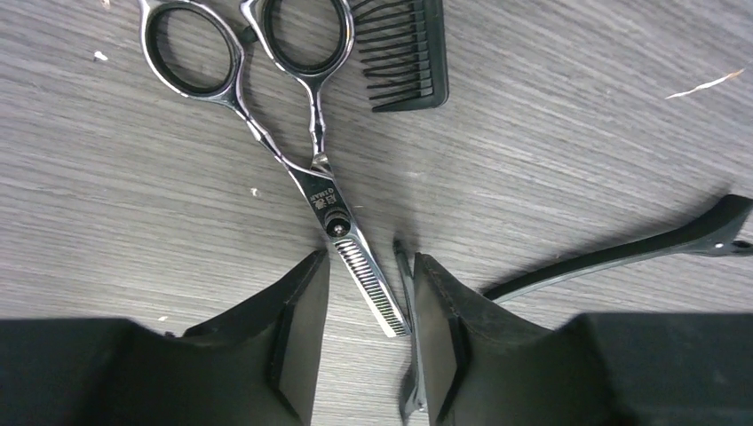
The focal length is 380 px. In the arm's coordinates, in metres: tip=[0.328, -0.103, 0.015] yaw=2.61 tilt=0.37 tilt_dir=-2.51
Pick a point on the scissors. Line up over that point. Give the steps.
Scissors: at (314, 177)
Spot straight below the gripper: (368, 261)
Gap right in the image ≈ -0.018 m
Gap up in the image ≈ 0.036 m
Image right, in the arm's axes = (cos(yaw), sin(yaw)) = (cos(2.61), sin(2.61)) = (-0.862, 0.507)
Image up, in the arm's axes = (-sin(yaw), cos(yaw)) = (-0.507, -0.862)
Move = gap right * image right + gap up * image up = -0.018 * (-0.862, 0.507) + 0.036 * (-0.507, -0.862) = (-0.003, -0.040) m
Target = tip + move = (0.328, -0.103) + (-0.003, -0.040) = (0.325, -0.143) m
Length of the move = sqrt((-0.003)^2 + (-0.040)^2) = 0.040 m
Already lined up (within 0.02 m)? 0.040 >= 0.02, so no
